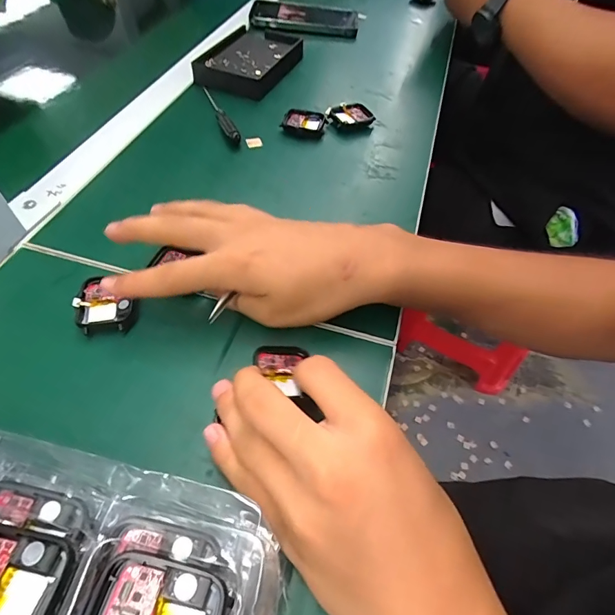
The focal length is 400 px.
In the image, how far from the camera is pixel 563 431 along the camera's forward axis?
1.06 meters

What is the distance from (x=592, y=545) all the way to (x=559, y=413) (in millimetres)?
872

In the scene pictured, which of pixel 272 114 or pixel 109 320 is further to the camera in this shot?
pixel 272 114

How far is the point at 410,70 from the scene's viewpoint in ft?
1.77

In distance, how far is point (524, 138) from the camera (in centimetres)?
56.3

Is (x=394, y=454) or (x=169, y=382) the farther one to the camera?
(x=169, y=382)

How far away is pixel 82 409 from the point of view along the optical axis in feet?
0.77

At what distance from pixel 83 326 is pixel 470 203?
0.57 m

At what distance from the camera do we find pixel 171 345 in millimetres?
267

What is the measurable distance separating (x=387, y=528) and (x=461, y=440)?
3.075ft

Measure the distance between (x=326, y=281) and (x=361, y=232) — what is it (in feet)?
0.15

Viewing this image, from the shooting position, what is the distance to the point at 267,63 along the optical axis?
48.4cm

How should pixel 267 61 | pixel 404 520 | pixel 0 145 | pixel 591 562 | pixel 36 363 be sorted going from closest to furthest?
pixel 404 520 < pixel 36 363 < pixel 591 562 < pixel 267 61 < pixel 0 145

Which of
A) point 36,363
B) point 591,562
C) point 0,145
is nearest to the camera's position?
point 36,363

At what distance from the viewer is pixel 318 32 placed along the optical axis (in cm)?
57.9

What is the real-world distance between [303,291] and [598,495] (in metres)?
0.33

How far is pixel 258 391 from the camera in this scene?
18.6 centimetres

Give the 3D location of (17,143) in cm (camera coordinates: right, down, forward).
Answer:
(-78.8, -44.5, 107.8)

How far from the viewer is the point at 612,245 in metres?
0.62

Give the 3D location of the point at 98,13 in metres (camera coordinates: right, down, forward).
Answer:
(-0.710, -0.997, 1.344)

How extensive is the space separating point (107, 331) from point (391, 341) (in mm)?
193

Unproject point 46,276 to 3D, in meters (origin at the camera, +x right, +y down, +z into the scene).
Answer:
(-0.193, -0.023, 0.292)

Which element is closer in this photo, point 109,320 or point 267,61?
point 109,320
